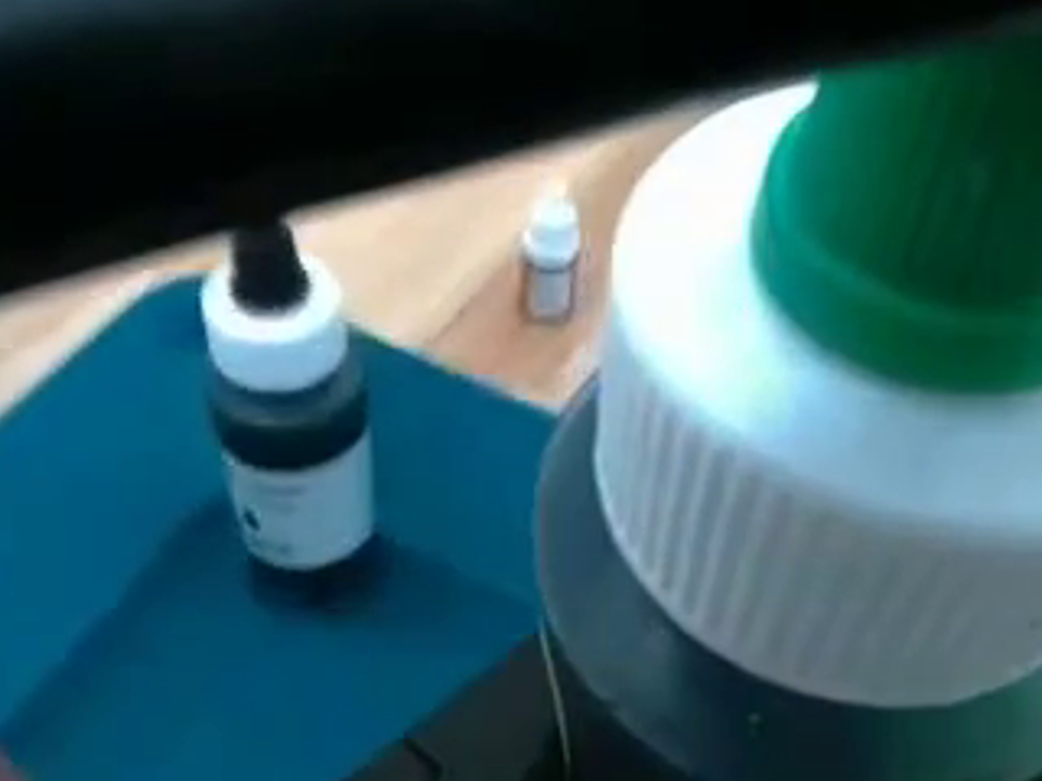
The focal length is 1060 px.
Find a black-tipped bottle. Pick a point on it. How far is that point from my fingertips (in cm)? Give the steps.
Where the fingertips would meet: at (743, 659), depth ≈ 11.0 cm
Black-tipped bottle: at (288, 379), depth ≈ 21.7 cm
Forward = object depth - fingertip depth = 21.7 - 11.0 = 10.7 cm
Right of the fingertips ≈ -8.4 cm
Down from the fingertips ≈ -3.9 cm
Total distance = √(forward² + right² + down²) = √(10.7² + (-8.4)² + (-3.9)²) = 14.2 cm
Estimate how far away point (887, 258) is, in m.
0.04
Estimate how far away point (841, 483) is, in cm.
4.3
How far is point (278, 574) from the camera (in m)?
0.27
